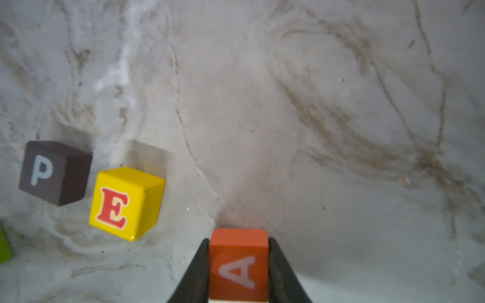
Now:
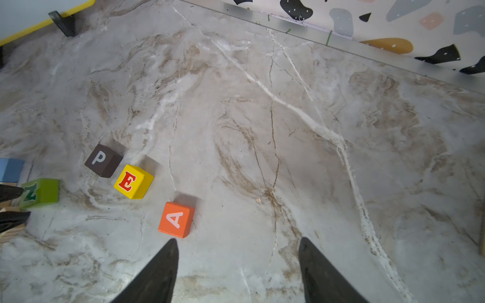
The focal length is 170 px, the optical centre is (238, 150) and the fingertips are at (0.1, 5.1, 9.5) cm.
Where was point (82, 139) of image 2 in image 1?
[4, 137]
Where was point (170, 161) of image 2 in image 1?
[188, 142]
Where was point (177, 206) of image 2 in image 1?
[237, 247]
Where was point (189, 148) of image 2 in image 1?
[221, 105]
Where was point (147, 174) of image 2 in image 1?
[150, 179]
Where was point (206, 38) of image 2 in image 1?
out of view
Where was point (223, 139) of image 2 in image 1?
[293, 64]
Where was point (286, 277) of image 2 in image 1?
out of view
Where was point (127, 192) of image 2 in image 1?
[120, 230]
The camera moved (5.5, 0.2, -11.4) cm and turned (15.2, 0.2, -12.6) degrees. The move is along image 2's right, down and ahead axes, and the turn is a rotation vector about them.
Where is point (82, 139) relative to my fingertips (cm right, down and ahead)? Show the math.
In image 1: (4, 137)
Lens distortion: small
Corrected for the turn = (4, 137) rotated by (-15.2, -0.2, 12.6) degrees = (11, 132)
Disparity in x = 11 - 82 = -71 px
Pixels from centre = 11 - 238 = -227 px
Depth = (focal length * move right - pixels from centre * move ahead) / disparity = (170 * 5.5 - (-227) * (-11.4)) / (-71) = (935 - 2587.8) / (-71) = -1652.8 / (-71) = 23.3 cm
Right of the camera ~ -21.6 cm
Down from the camera ~ -1.5 cm
Offset = (right, down, depth) - fingertips = (-21.6, -1.5, 23.3) - (0.1, 5.1, 9.5) = (-21.7, -6.6, 13.8) cm
Would the fingertips close on that exact spot? no
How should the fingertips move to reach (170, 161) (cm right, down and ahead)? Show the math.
In image 1: (188, 142)
Lens distortion: small
Corrected for the turn = (188, 142) rotated by (-15.2, -0.2, 12.6) degrees = (185, 176)
Disparity in x = 185 - 170 = 15 px
Pixels from centre = 185 - 238 = -53 px
Depth = (focal length * move right - pixels from centre * move ahead) / disparity = (170 * 5.5 - (-53) * (-11.4)) / 15 = (935 - 604.2) / 15 = 330.8 / 15 = 22.1 cm
Right of the camera = (x - centre x) * depth / focal length = (170 - 238) * 22.1 / 170 = -8.8 cm
Down from the camera = (y - centre y) * depth / focal length = (161 - 150) * 22.1 / 170 = 1.4 cm
Offset = (right, down, depth) - fingertips = (-8.8, 1.4, 22.1) - (0.1, 5.1, 9.5) = (-8.9, -3.7, 12.6) cm
Would the fingertips close on that exact spot? no
